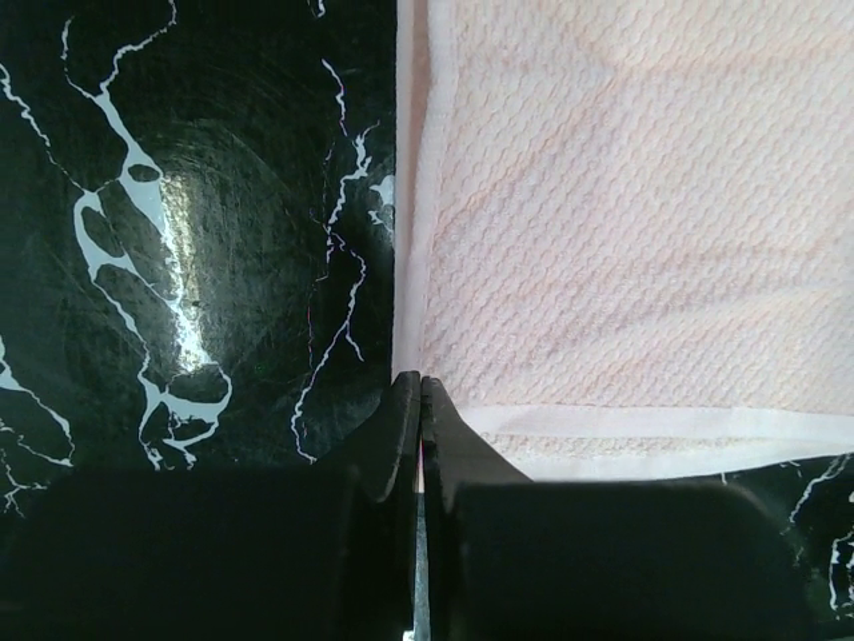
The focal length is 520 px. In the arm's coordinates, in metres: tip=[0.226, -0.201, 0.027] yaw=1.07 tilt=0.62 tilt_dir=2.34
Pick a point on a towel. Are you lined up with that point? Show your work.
Towel: at (623, 227)
Going straight down, the gripper lands at: (412, 373)
Gap right in the image: about 0.065 m
Gap up in the image: about 0.045 m
Image right, in the arm's axes = (cos(yaw), sin(yaw)) = (cos(1.07), sin(1.07)) = (0.480, 0.877)
Image up, in the arm's axes = (-sin(yaw), cos(yaw)) = (-0.877, 0.480)
Move = gap right * image right + gap up * image up = 0.065 * (0.480, 0.877) + 0.045 * (-0.877, 0.480) = (-0.008, 0.079) m
Goal = tip + move = (0.226, -0.201) + (-0.008, 0.079) = (0.218, -0.122) m
Length of the move = sqrt((-0.008)^2 + 0.079^2) = 0.079 m
Lined up (within 0.02 m)? 0.079 >= 0.02, so no
